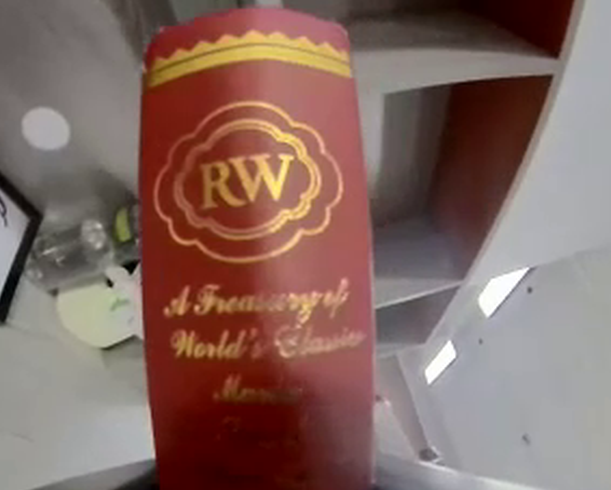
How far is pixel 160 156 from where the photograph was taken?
7.0 cm

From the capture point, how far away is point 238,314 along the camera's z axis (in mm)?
63

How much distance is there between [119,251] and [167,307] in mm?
352

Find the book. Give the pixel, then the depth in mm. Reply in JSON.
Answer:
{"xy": [251, 247], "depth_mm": 65}

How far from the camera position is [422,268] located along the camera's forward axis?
18.77 inches

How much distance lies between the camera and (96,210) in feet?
1.150

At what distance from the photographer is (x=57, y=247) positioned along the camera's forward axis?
332mm

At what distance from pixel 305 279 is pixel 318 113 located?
0.126 feet

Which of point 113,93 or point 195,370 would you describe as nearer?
point 195,370

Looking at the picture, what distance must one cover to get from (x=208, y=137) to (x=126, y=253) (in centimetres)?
34.9

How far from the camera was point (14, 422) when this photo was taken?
0.667 ft

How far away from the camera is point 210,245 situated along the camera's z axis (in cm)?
6.5

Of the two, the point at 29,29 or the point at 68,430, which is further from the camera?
the point at 68,430

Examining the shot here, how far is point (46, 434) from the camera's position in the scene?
23.6 centimetres

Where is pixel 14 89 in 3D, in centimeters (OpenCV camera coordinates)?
(-25.8, -15.8, 21.9)

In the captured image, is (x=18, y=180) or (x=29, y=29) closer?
(x=29, y=29)

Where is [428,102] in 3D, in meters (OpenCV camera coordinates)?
(0.140, -0.161, 0.359)
